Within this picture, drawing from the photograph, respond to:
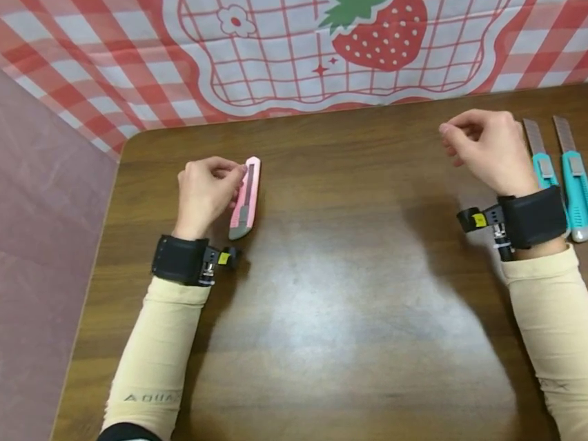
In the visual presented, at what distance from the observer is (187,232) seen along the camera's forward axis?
39.7 cm

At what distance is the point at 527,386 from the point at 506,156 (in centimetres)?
29.6

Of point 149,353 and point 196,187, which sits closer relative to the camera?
point 149,353

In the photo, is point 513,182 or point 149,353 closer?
point 513,182

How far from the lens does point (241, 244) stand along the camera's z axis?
0.512m

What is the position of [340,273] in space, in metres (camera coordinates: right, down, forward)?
(0.065, 0.081, 0.462)

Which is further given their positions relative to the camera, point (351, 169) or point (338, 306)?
point (351, 169)

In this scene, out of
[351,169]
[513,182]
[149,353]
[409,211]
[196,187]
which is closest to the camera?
[513,182]

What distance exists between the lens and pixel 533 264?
0.309 metres

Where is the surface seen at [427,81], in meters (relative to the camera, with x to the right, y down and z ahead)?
(0.218, -0.251, 0.527)

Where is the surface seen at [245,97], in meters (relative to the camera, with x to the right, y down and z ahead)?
(-0.080, -0.227, 0.570)

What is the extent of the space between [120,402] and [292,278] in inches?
9.40

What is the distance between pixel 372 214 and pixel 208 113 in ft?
1.150

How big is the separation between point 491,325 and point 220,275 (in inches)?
14.59

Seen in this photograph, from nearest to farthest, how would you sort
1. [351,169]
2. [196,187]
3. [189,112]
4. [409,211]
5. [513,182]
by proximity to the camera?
1. [513,182]
2. [196,187]
3. [409,211]
4. [351,169]
5. [189,112]

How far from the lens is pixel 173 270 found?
1.284ft

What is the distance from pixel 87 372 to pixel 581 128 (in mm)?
800

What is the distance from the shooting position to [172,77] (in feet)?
1.753

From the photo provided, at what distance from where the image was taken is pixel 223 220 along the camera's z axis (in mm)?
519

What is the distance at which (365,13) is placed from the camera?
42.9 cm

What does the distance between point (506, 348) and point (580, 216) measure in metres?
0.223

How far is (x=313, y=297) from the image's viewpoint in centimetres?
45.9

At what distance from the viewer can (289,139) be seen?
1.925 feet
